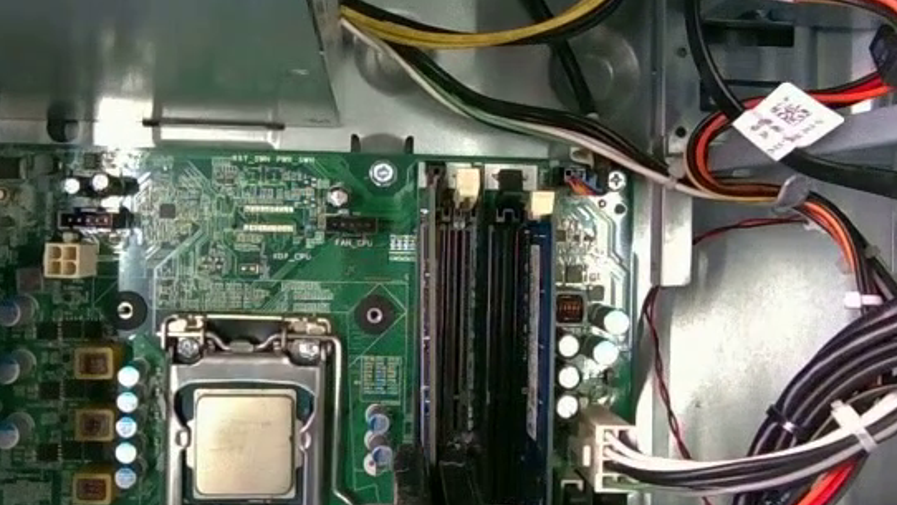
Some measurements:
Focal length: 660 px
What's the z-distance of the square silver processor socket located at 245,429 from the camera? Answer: 0.192 m or so.
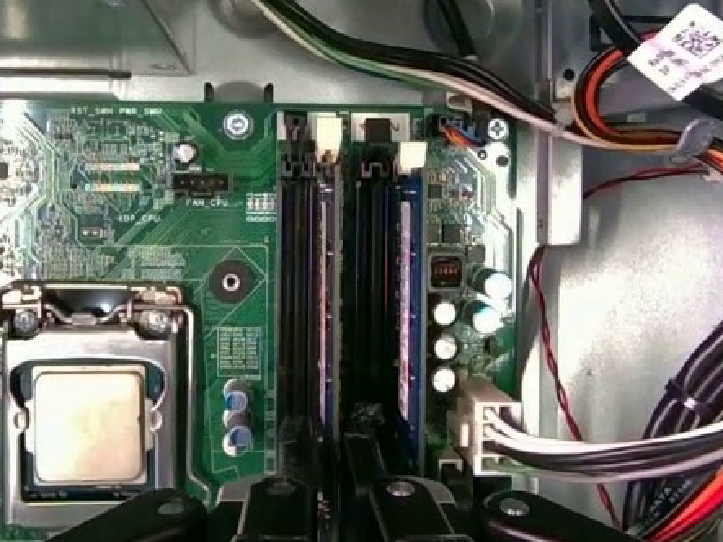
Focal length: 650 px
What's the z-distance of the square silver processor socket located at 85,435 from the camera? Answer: 0.172 m or so.
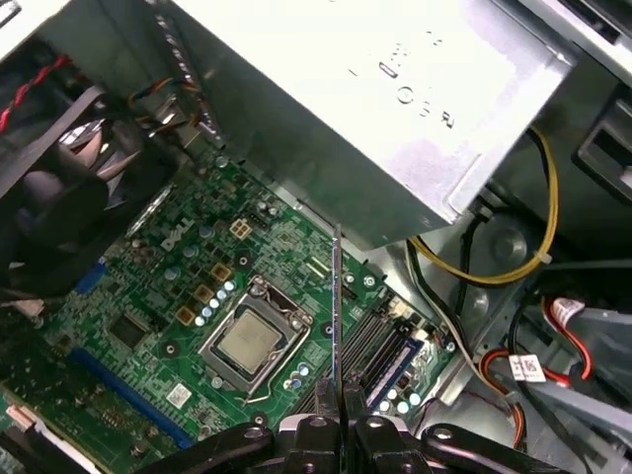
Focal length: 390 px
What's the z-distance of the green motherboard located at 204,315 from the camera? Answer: 0.254 m or so.
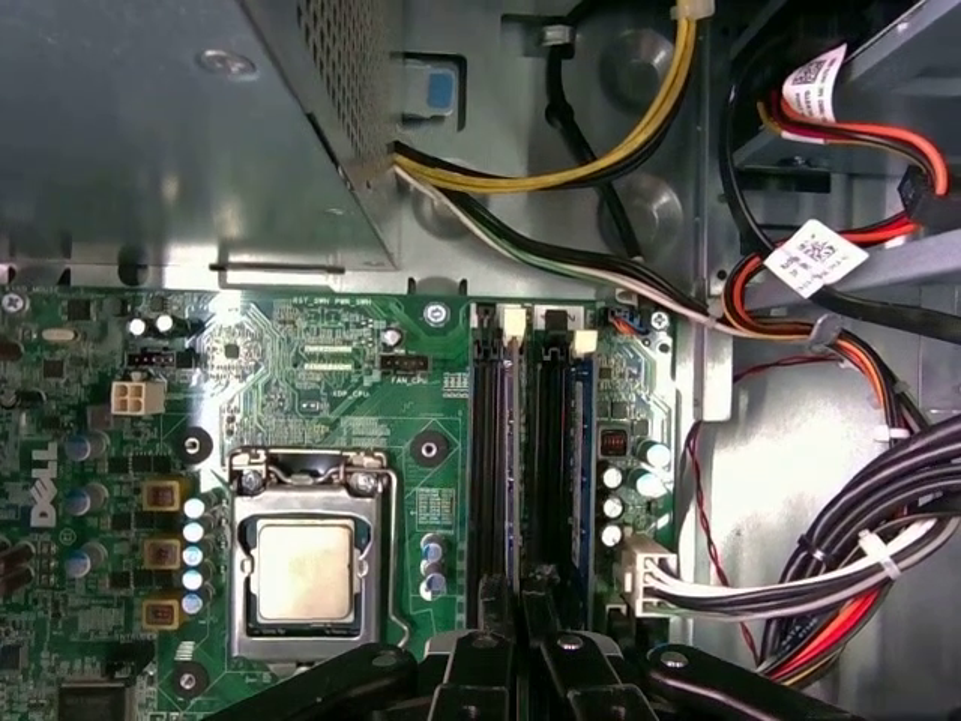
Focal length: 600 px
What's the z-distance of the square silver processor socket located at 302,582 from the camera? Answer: 0.184 m or so.
